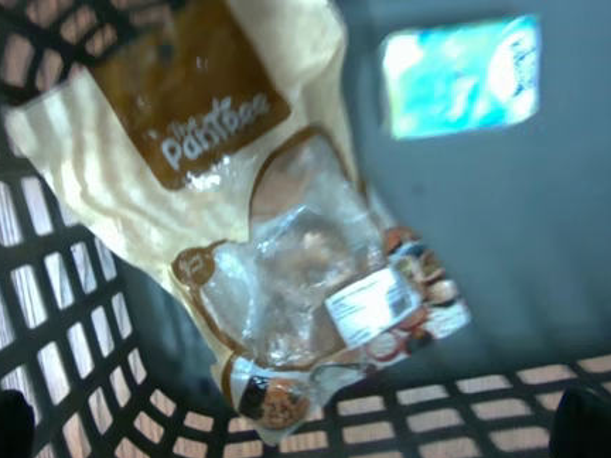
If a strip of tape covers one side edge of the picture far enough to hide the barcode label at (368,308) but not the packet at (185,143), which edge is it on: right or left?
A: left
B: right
B
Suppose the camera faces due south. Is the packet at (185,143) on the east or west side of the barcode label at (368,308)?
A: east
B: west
A
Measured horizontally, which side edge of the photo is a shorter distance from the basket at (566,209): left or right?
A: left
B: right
B
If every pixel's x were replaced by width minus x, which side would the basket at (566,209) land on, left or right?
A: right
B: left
B
